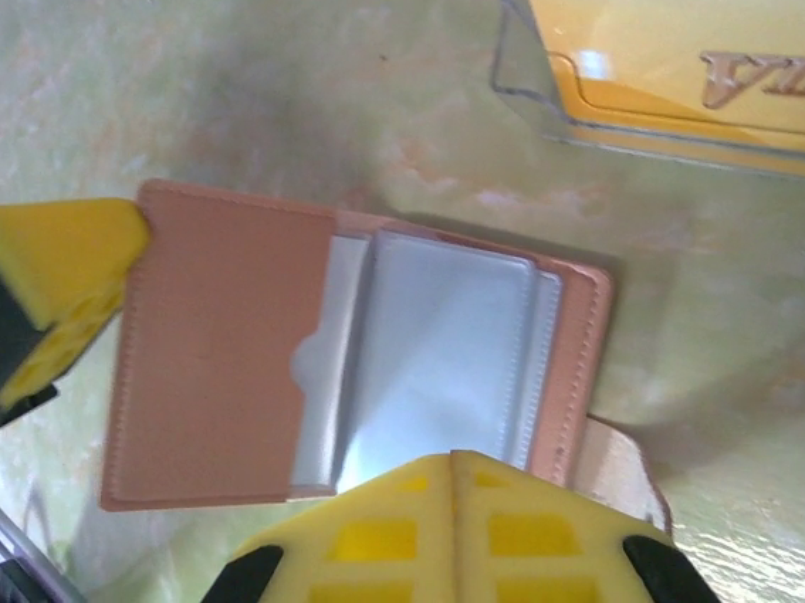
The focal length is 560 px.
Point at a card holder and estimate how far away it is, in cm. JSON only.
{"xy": [310, 348], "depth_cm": 18.2}
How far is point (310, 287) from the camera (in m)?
0.18
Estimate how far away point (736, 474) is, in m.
0.13
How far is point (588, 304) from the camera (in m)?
0.15
